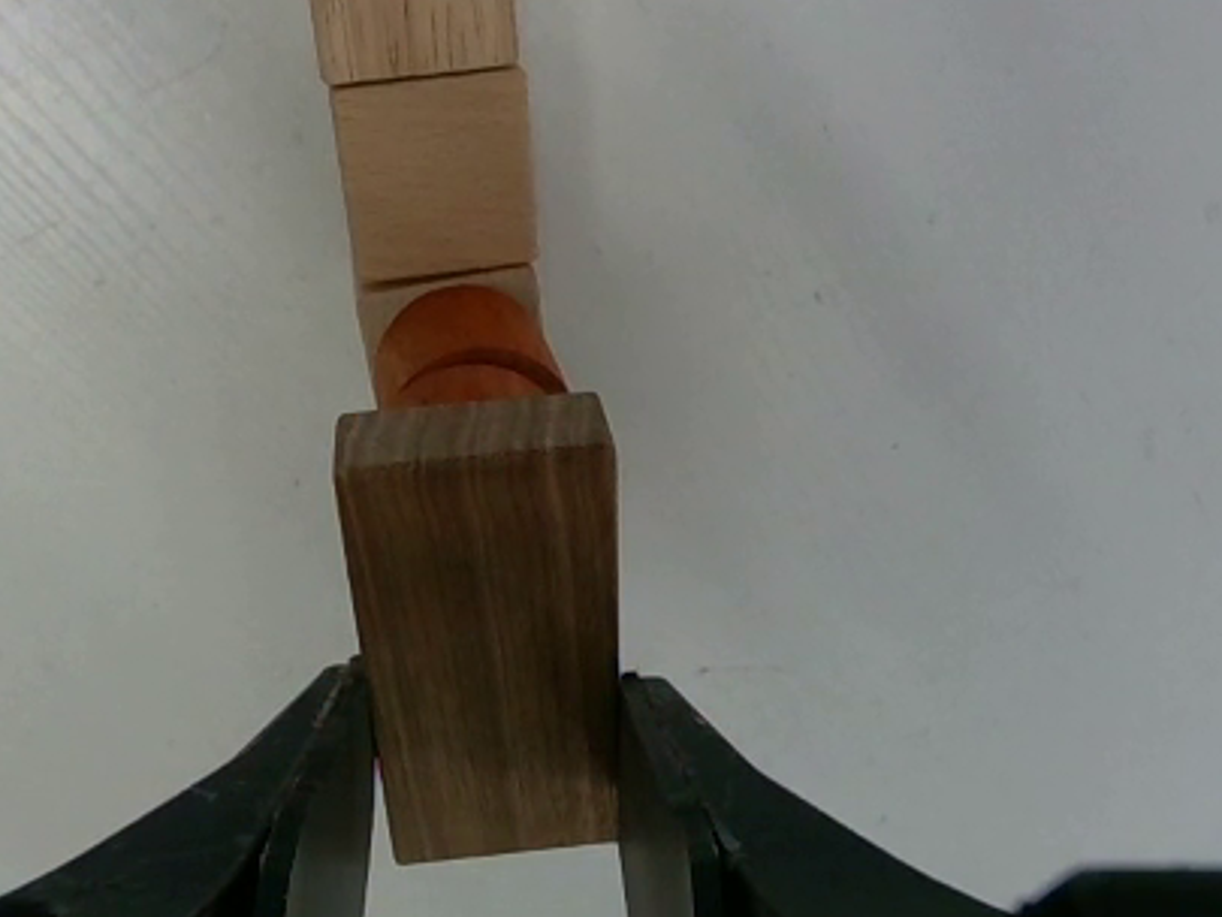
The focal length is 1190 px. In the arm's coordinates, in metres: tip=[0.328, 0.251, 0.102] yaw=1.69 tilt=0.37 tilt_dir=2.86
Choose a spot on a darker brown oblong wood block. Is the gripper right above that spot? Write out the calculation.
Darker brown oblong wood block: at (481, 580)
Going straight down, the gripper lands at: (493, 695)
Error right in the image ~ -0.002 m
Error up in the image ~ 0.021 m
Image right, in the arm's axes = (cos(yaw), sin(yaw)) = (cos(1.69), sin(1.69)) = (-0.119, 0.993)
Image up, in the arm's axes = (-sin(yaw), cos(yaw)) = (-0.993, -0.119)
Move = error right * image right + error up * image up = -0.002 * (-0.119, 0.993) + 0.021 * (-0.993, -0.119) = (-0.021, -0.004) m
New position = tip + move = (0.328, 0.251) + (-0.021, -0.004) = (0.307, 0.247) m
Distance to move = sqrt((-0.021)**2 + (-0.004)**2) = 0.021 m
Lined up (within 0.02 m)? 0.021 >= 0.02, so no
